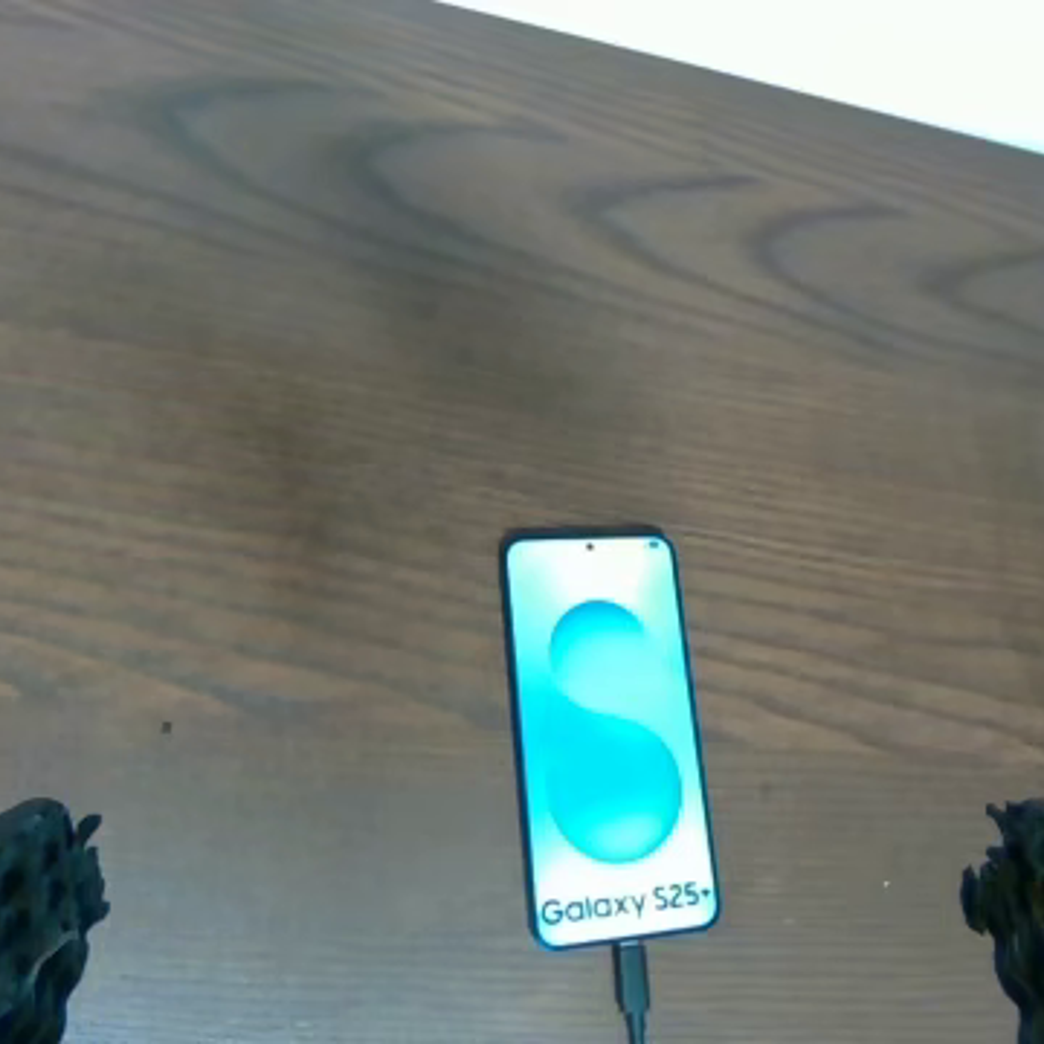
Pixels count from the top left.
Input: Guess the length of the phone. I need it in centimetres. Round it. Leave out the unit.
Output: 16
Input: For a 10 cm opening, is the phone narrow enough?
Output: yes
